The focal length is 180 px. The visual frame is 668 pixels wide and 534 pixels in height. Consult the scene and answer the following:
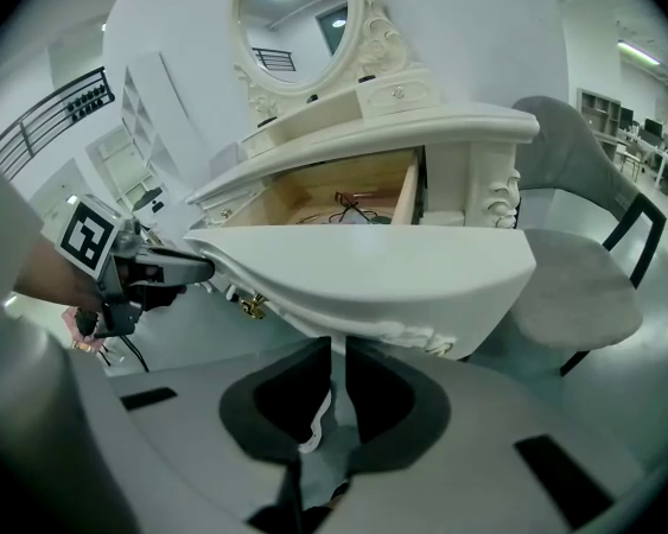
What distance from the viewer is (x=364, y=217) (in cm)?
28.8

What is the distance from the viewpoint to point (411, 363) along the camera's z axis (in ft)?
0.229

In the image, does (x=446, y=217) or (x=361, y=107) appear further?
(x=361, y=107)

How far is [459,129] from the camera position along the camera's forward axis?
0.141 meters

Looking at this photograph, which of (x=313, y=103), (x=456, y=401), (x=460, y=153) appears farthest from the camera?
(x=313, y=103)

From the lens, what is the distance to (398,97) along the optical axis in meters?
0.257

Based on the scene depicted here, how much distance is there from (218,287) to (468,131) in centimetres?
170.9

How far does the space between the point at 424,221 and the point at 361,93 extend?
30.7cm

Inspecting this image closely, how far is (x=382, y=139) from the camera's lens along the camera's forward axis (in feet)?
0.591

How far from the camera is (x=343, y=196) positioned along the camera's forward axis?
13.99 inches

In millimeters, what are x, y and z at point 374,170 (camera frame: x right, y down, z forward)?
(75, -179, 298)

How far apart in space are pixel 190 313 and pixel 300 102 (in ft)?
5.887

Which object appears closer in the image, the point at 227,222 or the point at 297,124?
the point at 227,222

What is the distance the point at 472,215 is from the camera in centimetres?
23.2

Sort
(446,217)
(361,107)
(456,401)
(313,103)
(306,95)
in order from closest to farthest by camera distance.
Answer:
(456,401) < (446,217) < (361,107) < (313,103) < (306,95)

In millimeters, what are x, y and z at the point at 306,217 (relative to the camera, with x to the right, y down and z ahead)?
(-58, -103, 362)

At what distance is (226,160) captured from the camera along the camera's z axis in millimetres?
859

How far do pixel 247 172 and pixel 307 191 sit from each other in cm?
15.1

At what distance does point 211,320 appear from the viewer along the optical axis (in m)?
1.215

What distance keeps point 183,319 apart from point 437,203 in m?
1.999

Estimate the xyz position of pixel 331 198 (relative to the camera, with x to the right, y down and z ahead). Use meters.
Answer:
(-0.006, -0.154, 0.385)

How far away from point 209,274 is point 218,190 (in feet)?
1.123
